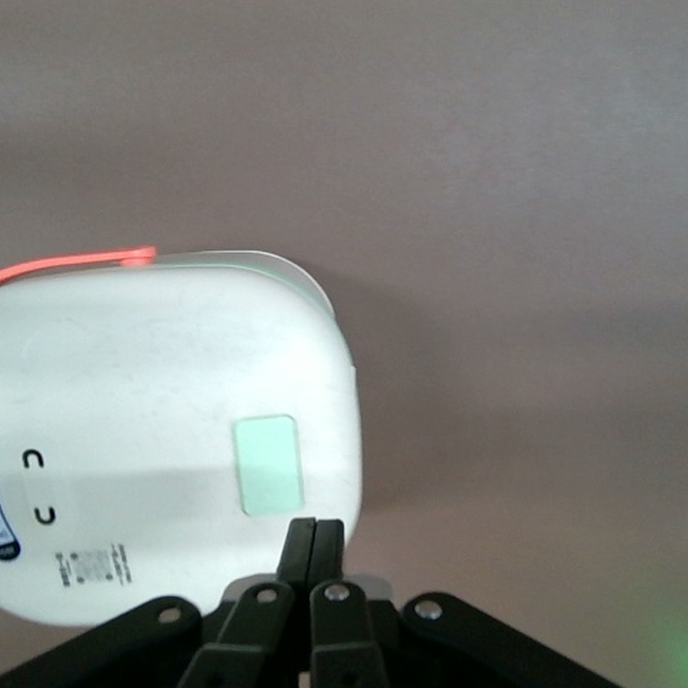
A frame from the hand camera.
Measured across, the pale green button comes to 25 millimetres.
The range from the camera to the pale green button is 226 millimetres.
